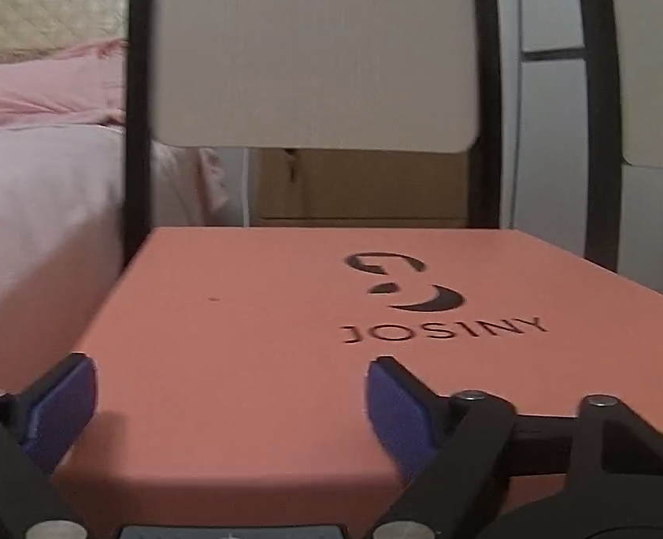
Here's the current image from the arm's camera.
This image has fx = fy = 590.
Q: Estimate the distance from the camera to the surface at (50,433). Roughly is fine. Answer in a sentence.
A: That's 10 centimeters.
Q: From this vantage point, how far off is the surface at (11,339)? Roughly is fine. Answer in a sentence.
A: It's about 26 centimeters away.
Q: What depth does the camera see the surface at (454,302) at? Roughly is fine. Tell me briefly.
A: Looks like 27 centimeters.
